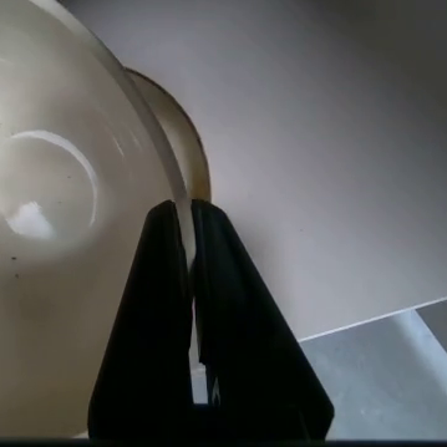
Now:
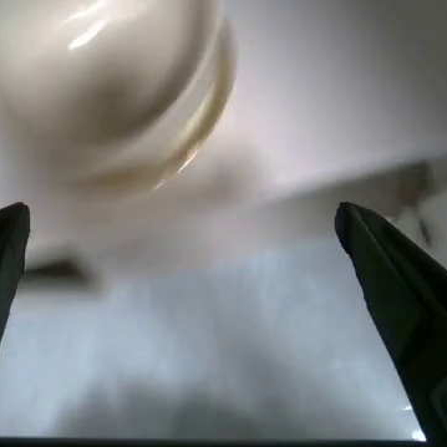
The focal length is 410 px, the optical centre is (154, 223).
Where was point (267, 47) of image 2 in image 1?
[262, 165]
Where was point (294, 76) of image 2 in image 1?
[309, 207]
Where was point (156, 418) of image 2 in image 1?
out of view
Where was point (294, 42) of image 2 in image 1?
[302, 156]
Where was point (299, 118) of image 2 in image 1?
[327, 274]
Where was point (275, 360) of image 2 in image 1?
out of view
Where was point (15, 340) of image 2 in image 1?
out of view
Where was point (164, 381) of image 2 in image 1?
out of view
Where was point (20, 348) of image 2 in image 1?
out of view
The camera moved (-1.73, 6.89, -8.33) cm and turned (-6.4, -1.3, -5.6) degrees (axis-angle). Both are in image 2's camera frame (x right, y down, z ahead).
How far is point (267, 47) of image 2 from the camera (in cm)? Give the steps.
Match in image 1: (262, 165)
Lens distortion: small
Corrected for the turn = (262, 165) rotated by (6.4, 1.3, 5.6) degrees = (282, 129)
Disparity in y = 129 - 47 = 82 px
Pixels from centre = 129 - 223 = -94 px
Depth = (focal length · move down - pixels from centre · move ahead) / disparity = (410 · 6.89 - (-94) · (-8.33)) / 82 = (2824.9 - 783.02) / 82 = 2041.88 / 82 = 24.9 cm
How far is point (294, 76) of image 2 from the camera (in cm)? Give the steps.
Match in image 1: (309, 207)
Lens distortion: small
Corrected for the turn = (309, 207) rotated by (6.4, 1.3, 5.6) degrees = (324, 176)
Disparity in y = 176 - 76 = 100 px
Pixels from centre = 176 - 223 = -47 px
Depth = (focal length · move down - pixels from centre · move ahead) / disparity = (410 · 6.89 - (-47) · (-8.33)) / 100 = (2824.9 - 391.51) / 100 = 2433.39 / 100 = 24.3 cm
